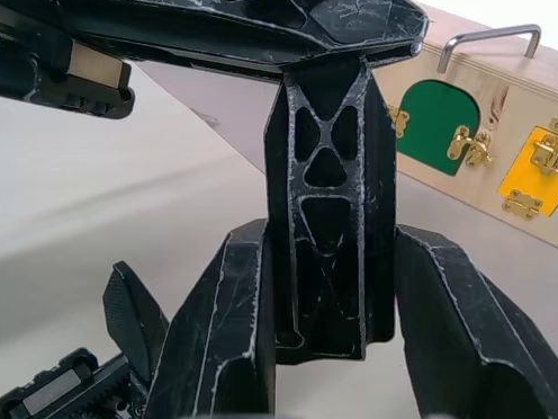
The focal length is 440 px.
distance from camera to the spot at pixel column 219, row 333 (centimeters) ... 6.3
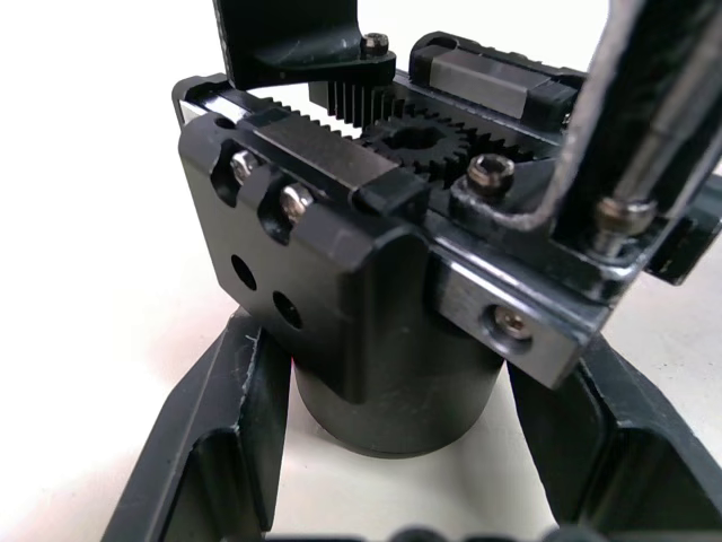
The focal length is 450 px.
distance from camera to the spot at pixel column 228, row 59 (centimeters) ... 6.7
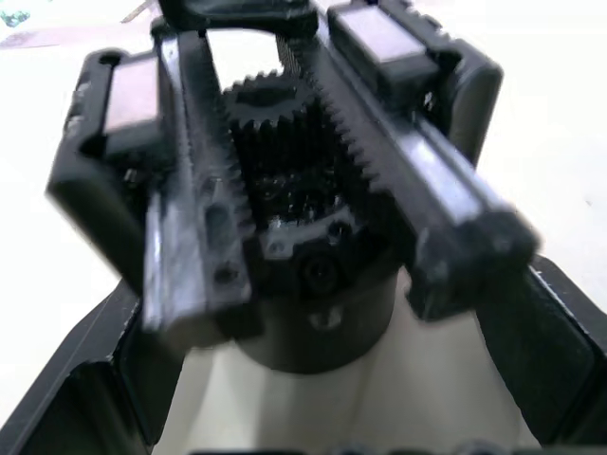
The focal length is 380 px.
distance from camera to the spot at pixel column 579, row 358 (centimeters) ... 5.9
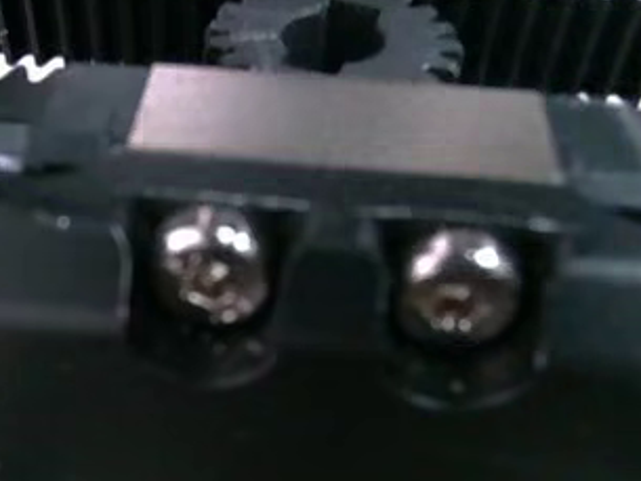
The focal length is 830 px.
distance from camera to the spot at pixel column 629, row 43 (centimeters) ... 6.5
